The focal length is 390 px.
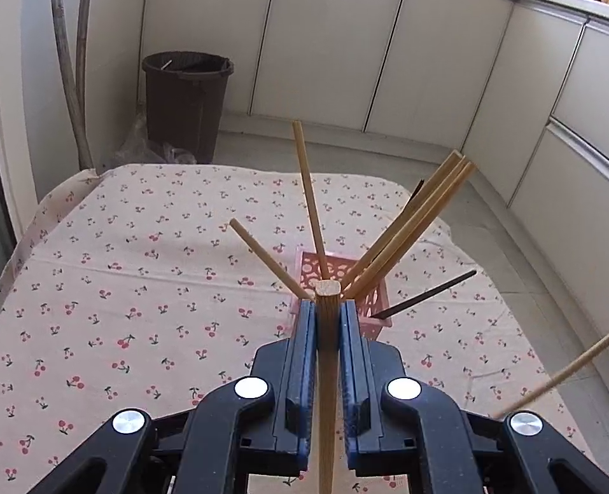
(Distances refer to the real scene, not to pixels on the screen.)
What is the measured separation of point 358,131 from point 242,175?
845 mm

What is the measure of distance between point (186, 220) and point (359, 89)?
3.100 ft

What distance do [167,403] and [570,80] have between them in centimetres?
113.6

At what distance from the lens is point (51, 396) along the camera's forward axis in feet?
0.888

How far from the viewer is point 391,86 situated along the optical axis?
121.7 centimetres

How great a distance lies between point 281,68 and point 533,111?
799 mm

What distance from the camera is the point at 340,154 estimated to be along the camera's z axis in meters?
1.342

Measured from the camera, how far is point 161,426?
0.235 ft

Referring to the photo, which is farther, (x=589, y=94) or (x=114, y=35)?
(x=114, y=35)

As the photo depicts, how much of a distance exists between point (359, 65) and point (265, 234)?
912 millimetres

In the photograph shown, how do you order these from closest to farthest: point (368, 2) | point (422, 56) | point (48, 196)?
point (48, 196)
point (368, 2)
point (422, 56)

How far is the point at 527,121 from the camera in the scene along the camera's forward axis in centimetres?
100.7

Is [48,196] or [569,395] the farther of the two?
[569,395]

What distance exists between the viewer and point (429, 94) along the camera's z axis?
1.242m

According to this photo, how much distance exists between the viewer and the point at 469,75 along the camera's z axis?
3.922 feet

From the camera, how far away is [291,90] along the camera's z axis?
47.68 inches

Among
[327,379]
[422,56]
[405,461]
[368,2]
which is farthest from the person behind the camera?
[422,56]

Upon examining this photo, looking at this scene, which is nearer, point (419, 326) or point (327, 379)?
point (327, 379)

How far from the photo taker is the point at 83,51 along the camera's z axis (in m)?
0.538

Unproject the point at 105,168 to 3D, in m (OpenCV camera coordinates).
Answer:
(-0.528, -0.197, 0.930)

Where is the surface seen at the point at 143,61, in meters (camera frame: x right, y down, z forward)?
(-0.447, -0.491, 0.917)

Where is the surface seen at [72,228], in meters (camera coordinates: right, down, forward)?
(-0.296, -0.018, 0.437)

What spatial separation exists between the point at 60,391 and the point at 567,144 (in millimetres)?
1140
